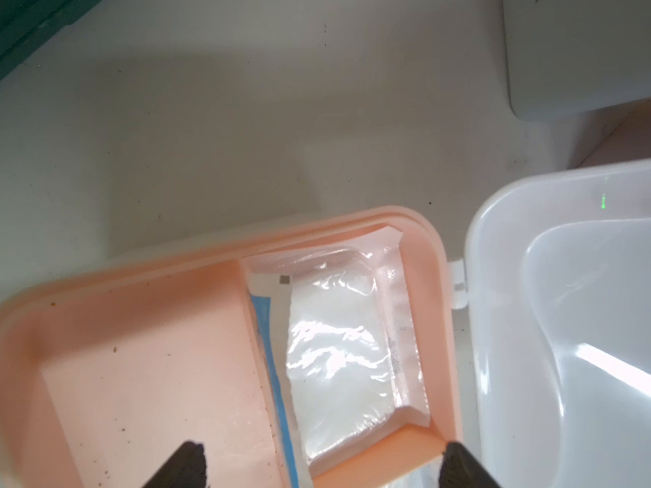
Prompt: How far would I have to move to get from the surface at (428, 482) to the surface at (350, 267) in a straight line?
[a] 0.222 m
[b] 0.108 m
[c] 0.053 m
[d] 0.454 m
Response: b

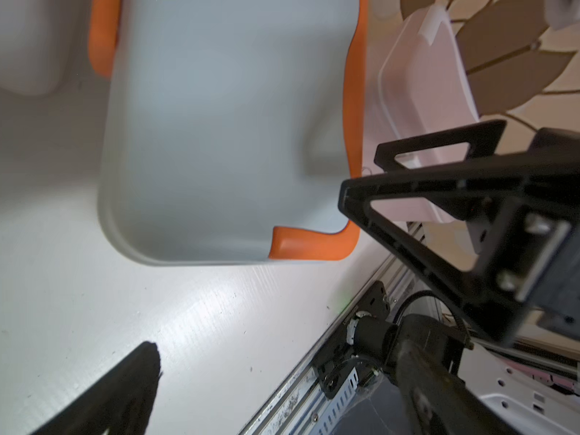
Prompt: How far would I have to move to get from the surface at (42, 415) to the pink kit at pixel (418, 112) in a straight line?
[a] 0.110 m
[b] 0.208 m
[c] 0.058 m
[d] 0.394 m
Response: d

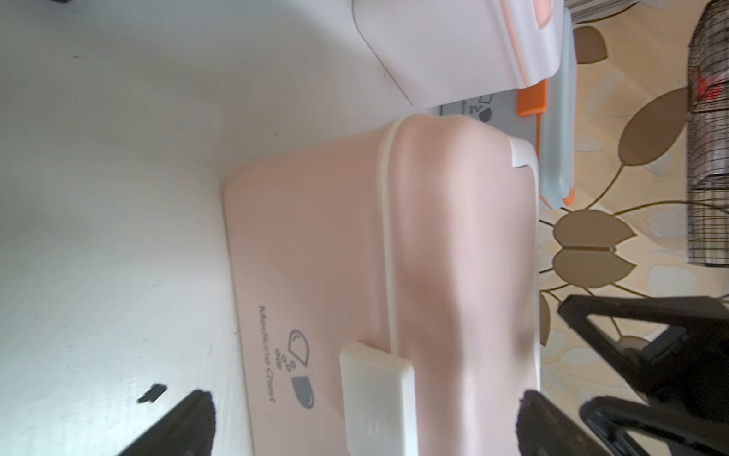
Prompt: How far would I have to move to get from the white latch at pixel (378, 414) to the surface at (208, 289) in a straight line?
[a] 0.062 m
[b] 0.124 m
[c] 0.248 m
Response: b

